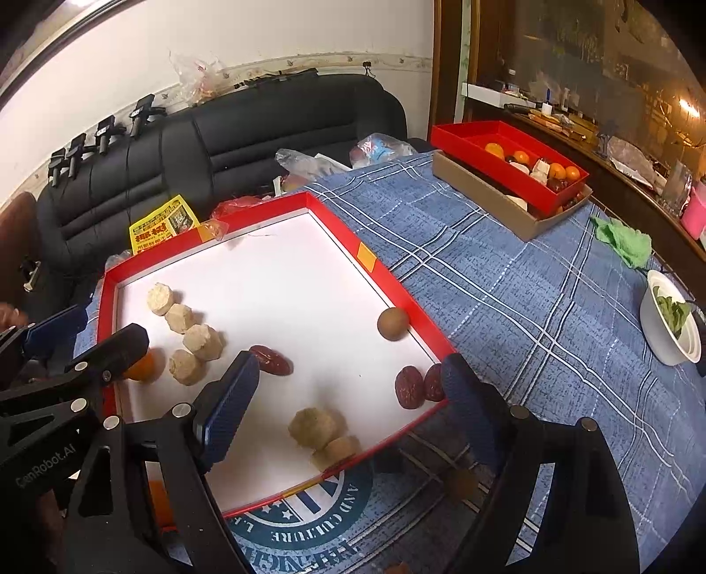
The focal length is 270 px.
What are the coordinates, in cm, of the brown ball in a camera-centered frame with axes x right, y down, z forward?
(3.2, 2.6, 19.6)
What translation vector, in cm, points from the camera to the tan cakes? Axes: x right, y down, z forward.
(-1.7, 7.8, 13.7)
